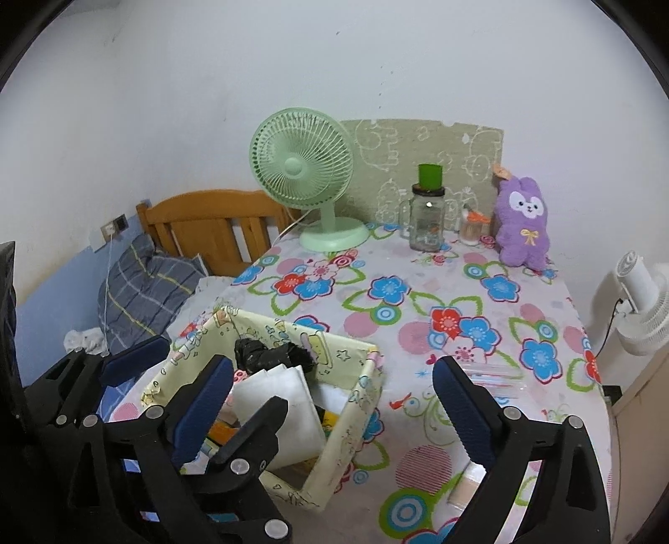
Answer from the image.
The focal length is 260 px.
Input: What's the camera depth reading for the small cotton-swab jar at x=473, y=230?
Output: The camera is 524 millimetres from the small cotton-swab jar at x=473, y=230.
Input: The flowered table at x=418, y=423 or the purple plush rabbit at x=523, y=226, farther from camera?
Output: Probably the purple plush rabbit.
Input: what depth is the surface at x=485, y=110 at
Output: Around 411 millimetres.
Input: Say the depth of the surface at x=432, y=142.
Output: The depth is 515 millimetres.
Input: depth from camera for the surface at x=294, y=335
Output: It's about 263 millimetres away.
